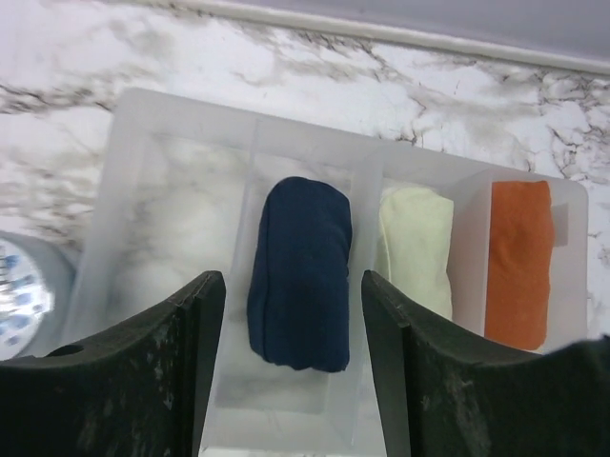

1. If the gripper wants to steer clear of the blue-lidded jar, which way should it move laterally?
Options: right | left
right
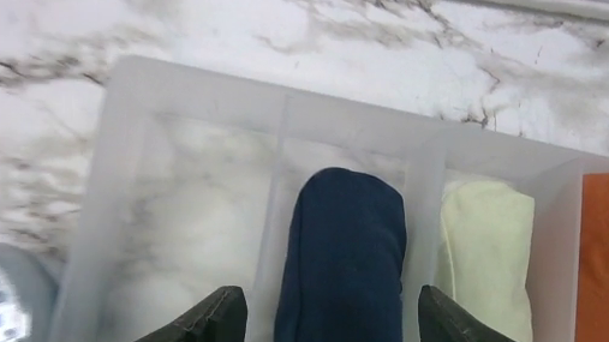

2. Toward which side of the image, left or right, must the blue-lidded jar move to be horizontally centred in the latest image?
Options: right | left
right
